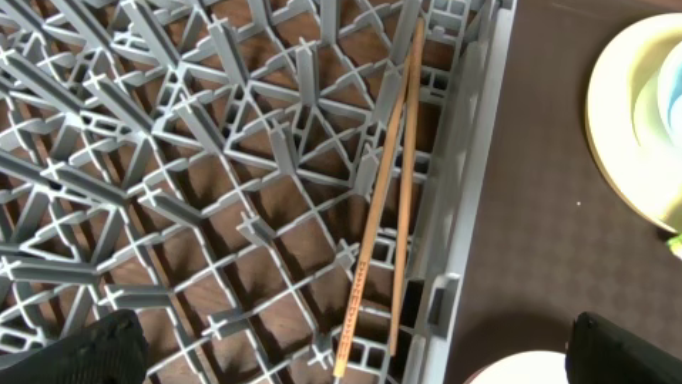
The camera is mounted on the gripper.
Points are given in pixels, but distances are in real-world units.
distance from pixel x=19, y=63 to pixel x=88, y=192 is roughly 0.082 m
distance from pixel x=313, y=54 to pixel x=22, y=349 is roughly 0.267 m
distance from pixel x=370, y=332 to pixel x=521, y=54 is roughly 0.244 m
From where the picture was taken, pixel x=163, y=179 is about 0.324 m away.
